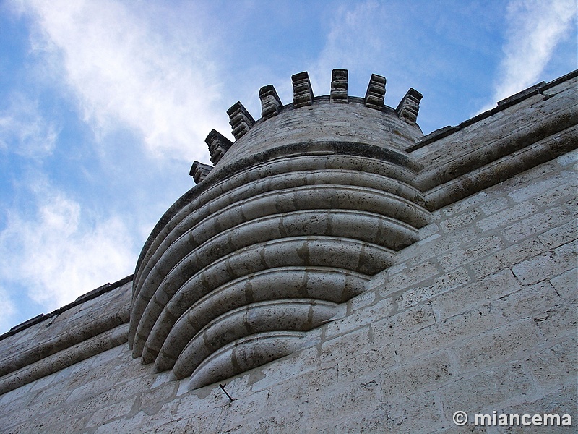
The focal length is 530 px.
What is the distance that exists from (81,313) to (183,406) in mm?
3152

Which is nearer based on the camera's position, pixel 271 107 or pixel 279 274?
pixel 279 274

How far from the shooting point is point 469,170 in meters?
3.87

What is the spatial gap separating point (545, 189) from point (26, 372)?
16.1 feet

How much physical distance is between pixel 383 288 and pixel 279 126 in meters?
3.20

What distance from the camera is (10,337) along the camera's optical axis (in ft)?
21.8

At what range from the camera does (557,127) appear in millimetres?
3760

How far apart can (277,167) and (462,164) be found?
1368 millimetres

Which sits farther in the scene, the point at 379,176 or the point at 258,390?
the point at 379,176

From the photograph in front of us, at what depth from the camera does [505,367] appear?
2234mm

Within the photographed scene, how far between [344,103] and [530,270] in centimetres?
446

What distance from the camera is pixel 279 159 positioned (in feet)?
13.5

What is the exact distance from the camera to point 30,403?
4.72 metres

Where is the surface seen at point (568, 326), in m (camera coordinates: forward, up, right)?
(2.26, -0.47, 1.20)

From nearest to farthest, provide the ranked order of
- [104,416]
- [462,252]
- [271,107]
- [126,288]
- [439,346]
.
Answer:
[439,346], [462,252], [104,416], [126,288], [271,107]

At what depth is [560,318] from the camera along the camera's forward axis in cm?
232

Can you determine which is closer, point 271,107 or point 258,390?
point 258,390

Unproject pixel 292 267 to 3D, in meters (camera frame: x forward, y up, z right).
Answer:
(3.39, -0.32, 0.02)

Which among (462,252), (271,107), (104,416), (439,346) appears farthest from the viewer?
(271,107)

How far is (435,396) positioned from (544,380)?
1.44 ft

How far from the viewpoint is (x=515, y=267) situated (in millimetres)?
2777

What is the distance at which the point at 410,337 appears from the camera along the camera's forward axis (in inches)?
106

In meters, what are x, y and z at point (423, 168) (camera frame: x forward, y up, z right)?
(4.09, 0.37, 1.04)
